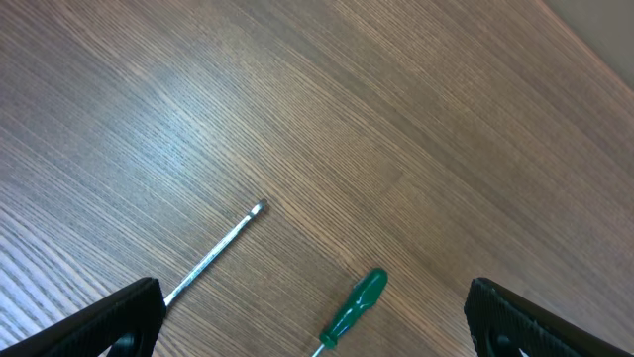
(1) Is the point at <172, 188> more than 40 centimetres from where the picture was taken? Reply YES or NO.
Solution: NO
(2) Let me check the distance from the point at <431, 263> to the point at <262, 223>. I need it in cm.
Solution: 15.4 centimetres
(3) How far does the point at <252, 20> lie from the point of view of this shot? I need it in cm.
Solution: 28.8 centimetres
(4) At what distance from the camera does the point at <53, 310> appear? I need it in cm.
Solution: 21.8 centimetres
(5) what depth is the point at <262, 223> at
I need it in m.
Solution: 0.260 metres
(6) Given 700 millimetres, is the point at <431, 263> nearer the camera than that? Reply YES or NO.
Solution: YES
